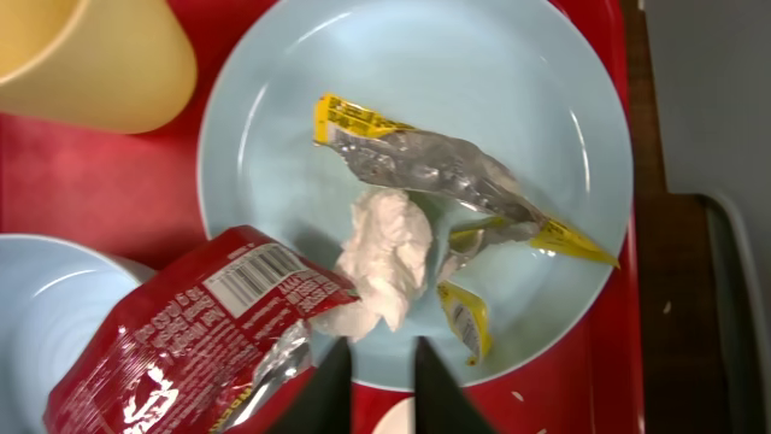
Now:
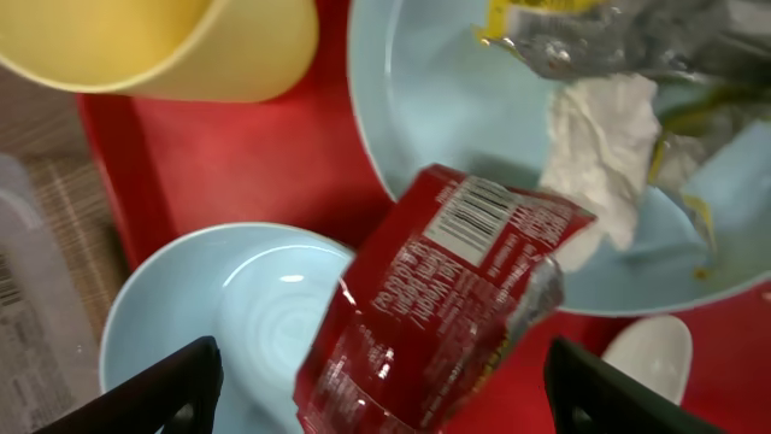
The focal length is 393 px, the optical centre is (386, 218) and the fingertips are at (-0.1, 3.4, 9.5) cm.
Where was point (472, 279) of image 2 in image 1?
[228, 328]
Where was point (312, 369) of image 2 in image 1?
[63, 389]
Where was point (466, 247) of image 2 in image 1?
[234, 300]
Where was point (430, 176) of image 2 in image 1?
[235, 235]
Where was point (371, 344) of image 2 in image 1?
[122, 371]
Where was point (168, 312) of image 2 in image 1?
out of view
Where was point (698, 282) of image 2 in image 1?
[469, 368]
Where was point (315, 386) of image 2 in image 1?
[60, 406]
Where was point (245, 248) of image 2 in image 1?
[59, 264]
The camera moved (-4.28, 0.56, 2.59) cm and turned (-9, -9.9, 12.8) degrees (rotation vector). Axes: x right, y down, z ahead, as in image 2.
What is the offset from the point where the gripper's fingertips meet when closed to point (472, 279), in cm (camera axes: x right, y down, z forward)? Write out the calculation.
Match in image 1: (228, 328)
Lens distortion: small
Without the rotation = (228, 328) rotated by (9, 9.9, -12.8) degrees = (325, 283)
Shift in x = 325 - 472 = -147 px
Pixels from centre = 325 - 386 = -61 px
Depth = (focal length · move right - pixels from centre · move ahead) / shift = (393 · (-4.28) - (-61) · 2.59) / (-147) = (-1682.04 - (-157.99)) / (-147) = -1524.05 / (-147) = 10.4 cm
Right of the camera = (x - centre x) · depth / focal length = (472 - 386) · 10.4 / 393 = 2.3 cm
Down from the camera = (y - centre y) · depth / focal length = (279 - 218) · 10.4 / 393 = 1.6 cm
Offset = (right, down, depth) - fingertips = (2.3, 1.6, 10.4) - (-0.1, 3.4, 9.5) = (2.4, -1.8, 0.9) cm
Would the fingertips close on that exact spot? maybe
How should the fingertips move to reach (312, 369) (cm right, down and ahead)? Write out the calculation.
Match in image 1: (63, 389)
Lens distortion: small
Without the rotation = (63, 389) rotated by (9, 9.9, -12.8) degrees = (208, 356)
Shift in x = 208 - 312 = -104 px
Pixels from centre = 208 - 386 = -178 px
Depth = (focal length · move right - pixels from centre · move ahead) / shift = (393 · (-4.28) - (-178) · 2.59) / (-104) = (-1682.04 - (-461.02)) / (-104) = -1221.02 / (-104) = 11.7 cm
Right of the camera = (x - centre x) · depth / focal length = (312 - 386) · 11.7 / 393 = -2.2 cm
Down from the camera = (y - centre y) · depth / focal length = (369 - 218) · 11.7 / 393 = 4.5 cm
Offset = (right, down, depth) - fingertips = (-2.2, 4.5, 11.7) - (-0.1, 3.4, 9.5) = (-2.1, 1.1, 2.2) cm
Would the fingertips close on that exact spot? no
